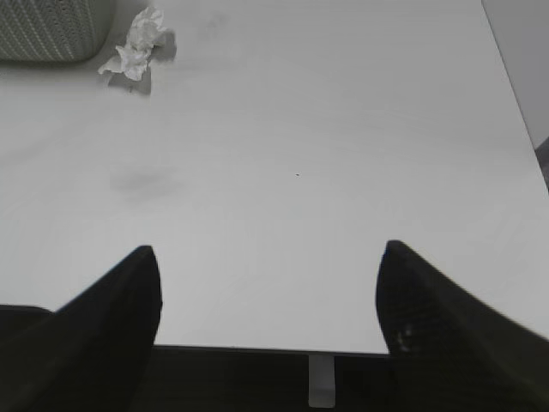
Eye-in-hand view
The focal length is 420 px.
Which is at less depth: point (422, 35) or point (501, 180)?

point (501, 180)

Let me know the depth of point (170, 329). Report lengths in centimetres.

31.2

What's farther from the viewpoint: point (178, 361) or point (515, 281)?

point (515, 281)

